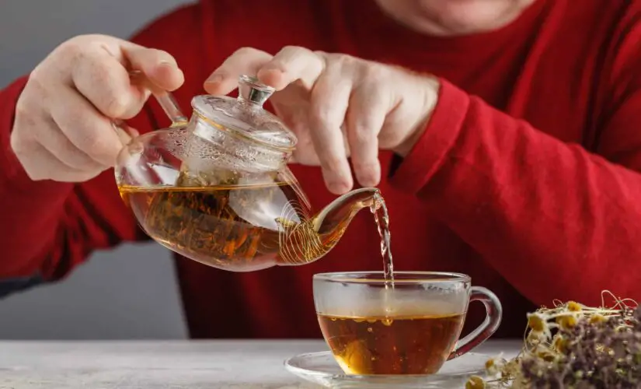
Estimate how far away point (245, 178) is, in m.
0.897
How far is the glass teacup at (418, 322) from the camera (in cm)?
88.4
